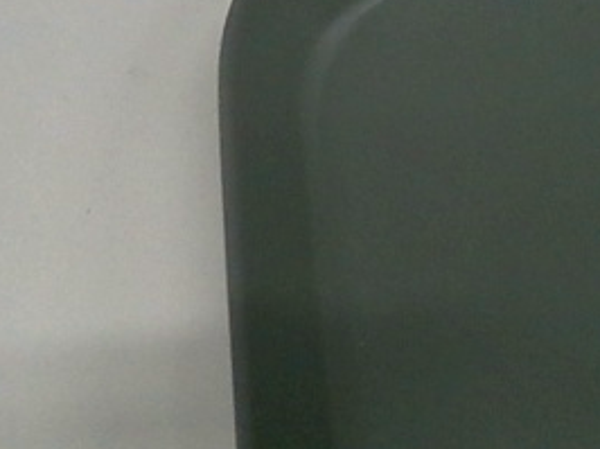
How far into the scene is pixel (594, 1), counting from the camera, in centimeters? The depth is 13.5 centimeters.
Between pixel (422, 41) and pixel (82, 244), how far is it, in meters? 0.063 meters
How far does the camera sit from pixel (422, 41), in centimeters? The depth is 14.1 centimeters.
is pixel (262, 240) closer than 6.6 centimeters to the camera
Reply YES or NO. NO
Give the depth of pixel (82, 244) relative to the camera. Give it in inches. Around 5.9 inches.
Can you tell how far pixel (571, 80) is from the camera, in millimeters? I'd estimate 130 millimeters.
